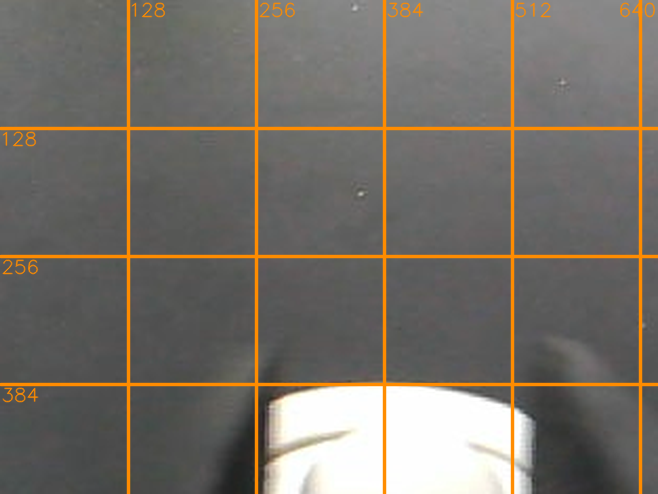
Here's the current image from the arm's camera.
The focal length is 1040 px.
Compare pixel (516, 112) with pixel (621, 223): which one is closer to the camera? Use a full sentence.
Of pixel (621, 223) and pixel (516, 112), the one nearer the lens is pixel (621, 223).
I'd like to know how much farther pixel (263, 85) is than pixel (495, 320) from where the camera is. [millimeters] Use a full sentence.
Subtracting the depth of pixel (495, 320) from that of pixel (263, 85) gives 119 millimeters.
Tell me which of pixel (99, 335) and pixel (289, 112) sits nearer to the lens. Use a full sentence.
The nearer to the camera, of pixel (99, 335) and pixel (289, 112), is pixel (99, 335).
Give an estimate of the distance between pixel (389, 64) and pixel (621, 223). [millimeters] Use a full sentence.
Pixel (621, 223) lies at a distance from pixel (389, 64) of about 139 millimeters.
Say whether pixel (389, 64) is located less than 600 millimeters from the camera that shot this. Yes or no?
yes
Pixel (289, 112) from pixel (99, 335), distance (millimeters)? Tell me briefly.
Straight-line distance, pixel (289, 112) to pixel (99, 335): 141 millimeters.
